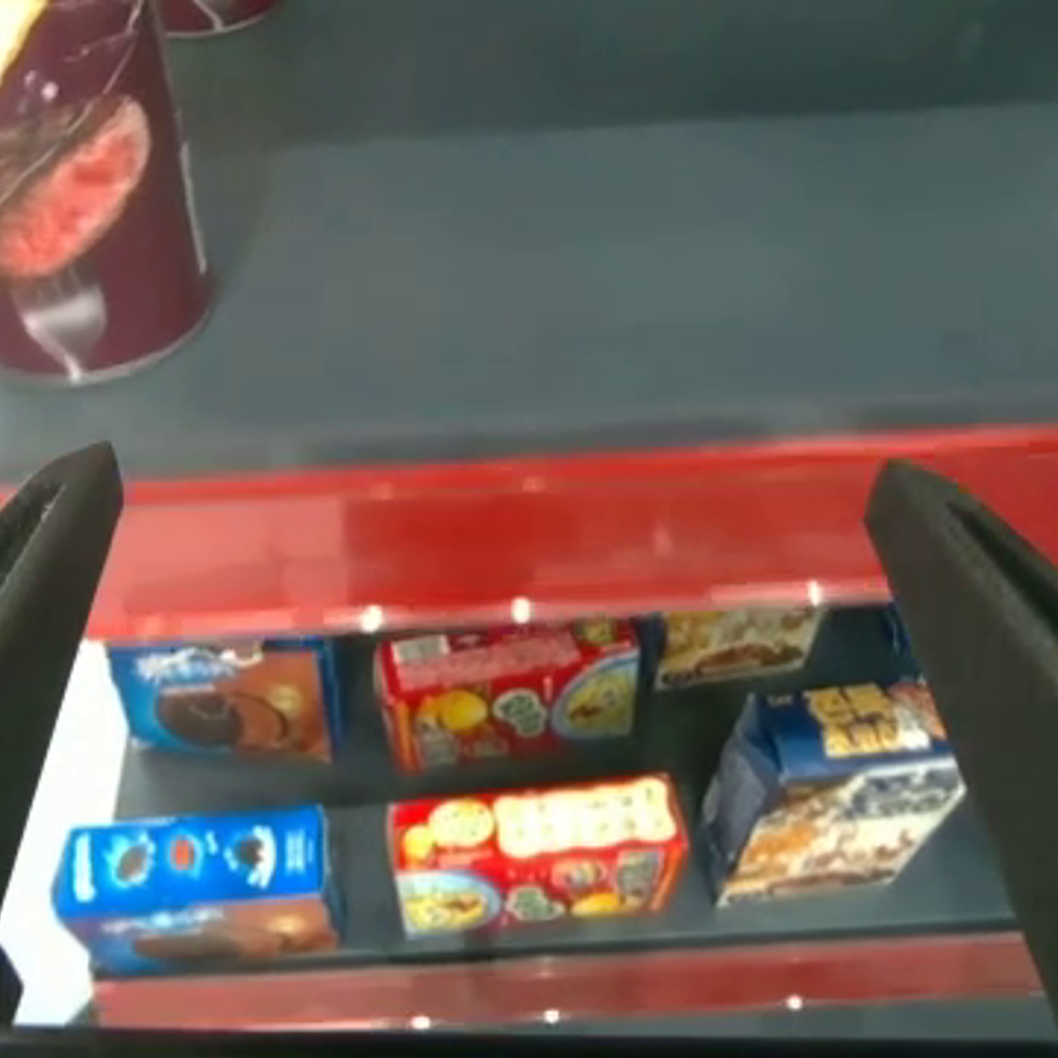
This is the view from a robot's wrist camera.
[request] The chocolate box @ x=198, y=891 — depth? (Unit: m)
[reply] approx. 0.468 metres
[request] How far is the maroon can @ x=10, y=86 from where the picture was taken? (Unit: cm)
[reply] approx. 18.4 centimetres
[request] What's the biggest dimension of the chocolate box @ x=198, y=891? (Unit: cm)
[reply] approx. 13.5 centimetres
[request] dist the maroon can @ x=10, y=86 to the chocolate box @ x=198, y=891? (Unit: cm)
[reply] approx. 38.6 centimetres
